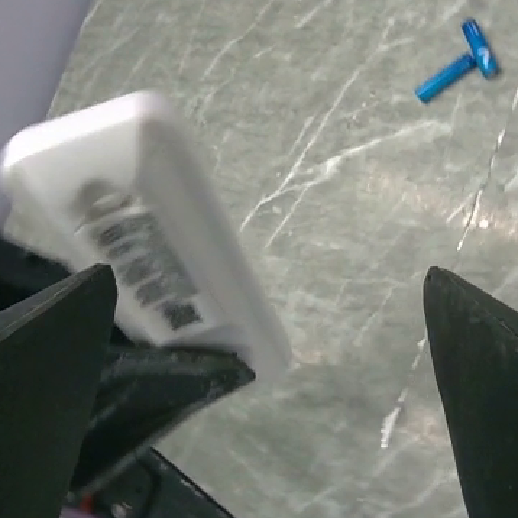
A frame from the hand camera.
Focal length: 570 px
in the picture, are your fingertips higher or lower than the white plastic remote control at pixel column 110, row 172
The fingertips are lower in the picture.
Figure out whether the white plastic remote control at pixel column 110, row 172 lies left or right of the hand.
Looks like left.
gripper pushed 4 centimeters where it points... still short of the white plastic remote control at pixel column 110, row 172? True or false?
false
